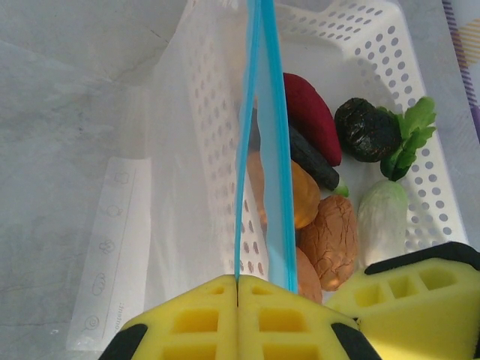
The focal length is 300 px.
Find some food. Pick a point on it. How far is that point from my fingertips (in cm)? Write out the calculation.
Where the fingertips would meet: pixel (238, 292), depth ≈ 9.3 cm
Food: pixel (327, 241), depth ≈ 26.5 cm
Forward = object depth - fingertip depth = 26.5 - 9.3 = 17.2 cm
Right of the fingertips ≈ 8.2 cm
Down from the fingertips ≈ 2.0 cm
Distance = sqrt(forward^2 + right^2 + down^2) = sqrt(17.2^2 + 8.2^2 + 2.0^2) = 19.2 cm
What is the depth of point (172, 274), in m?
0.237
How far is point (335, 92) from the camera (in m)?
0.371
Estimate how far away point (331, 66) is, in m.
0.376
